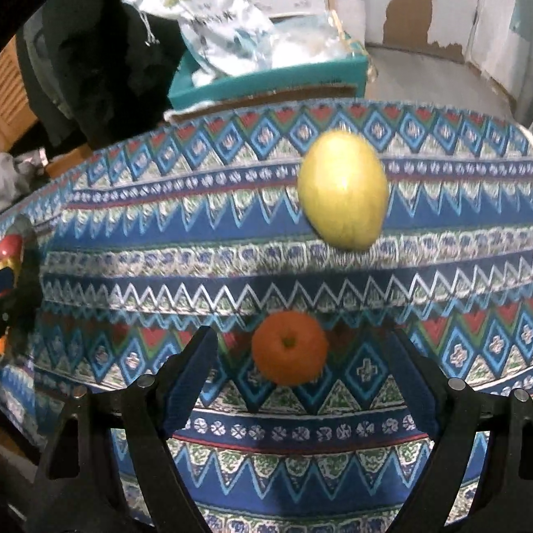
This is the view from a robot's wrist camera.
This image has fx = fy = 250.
Query: Do you know how wide the orange @ (290, 343) is? I need it in m. Answer in a sentence.
Result: The physical width of the orange @ (290, 343) comes out to 0.043m.
Query: What's the actual width across the yellow-green fruit? I need it in m. Answer in a sentence.
Result: To fit around the yellow-green fruit, the fingers should spread 0.060m.
Query: I want to know how far the orange @ (290, 343) is from the camera. I need it in m. Answer in a sentence.
Result: The z-distance from the camera to the orange @ (290, 343) is 0.130m.
